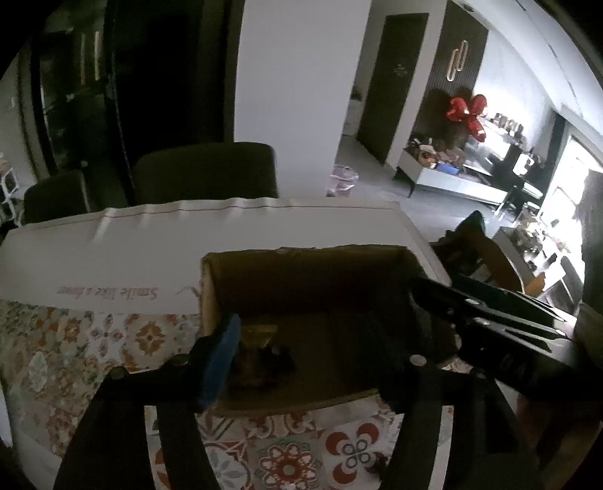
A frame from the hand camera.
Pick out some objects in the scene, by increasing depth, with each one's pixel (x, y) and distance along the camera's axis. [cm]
1. cardboard box: [315, 298], 30.0 cm
2. dark upholstered chair: [217, 171], 50.1 cm
3. red foil balloon: [459, 111], 157.7 cm
4. blue box: [444, 167], 182.6 cm

